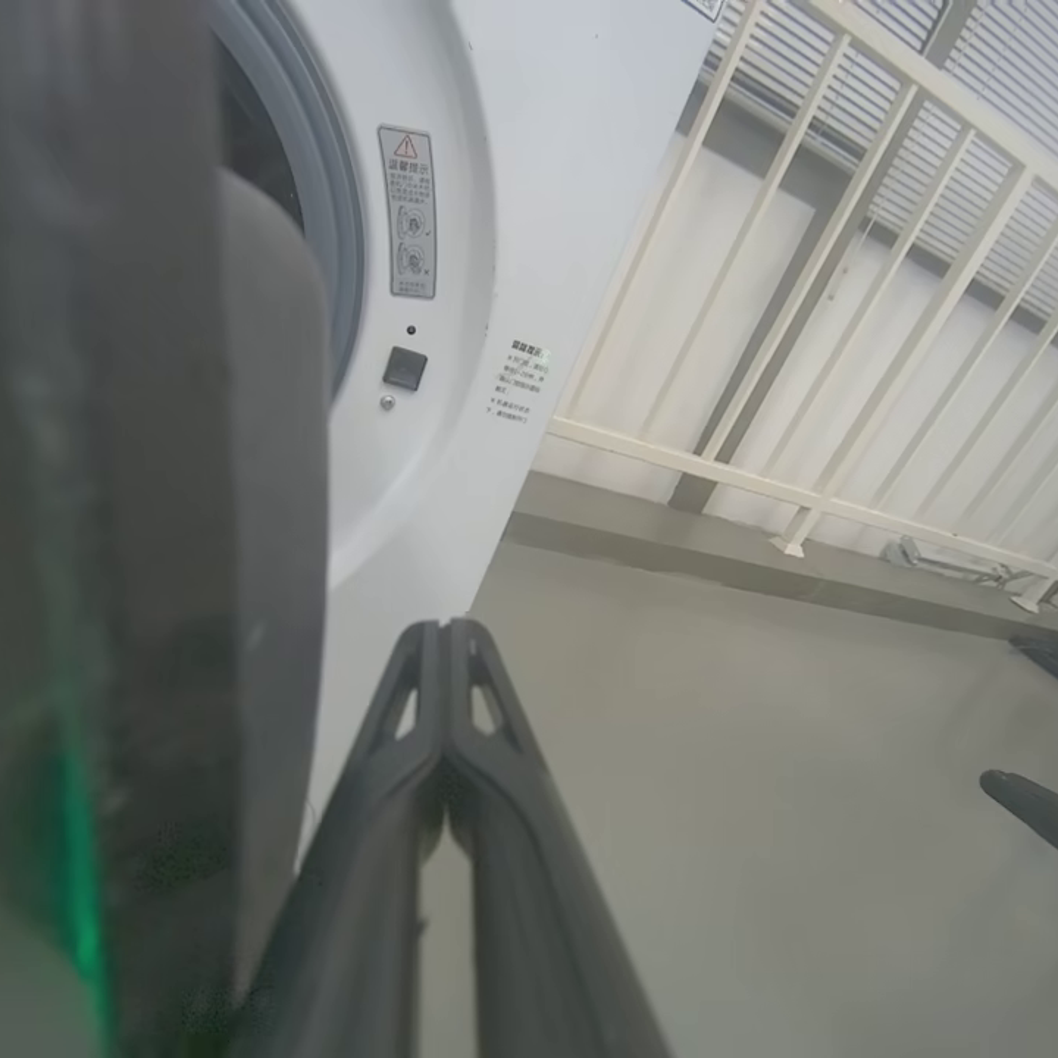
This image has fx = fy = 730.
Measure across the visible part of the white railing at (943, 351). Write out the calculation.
True size ≈ 76.7 cm
Opposite edges: (859, 524), (1042, 150)
Size in the image = √((1042 − 859)² + (524 − 150)²) = 416 px
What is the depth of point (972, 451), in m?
1.628
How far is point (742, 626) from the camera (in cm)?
134.6
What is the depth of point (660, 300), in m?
1.366
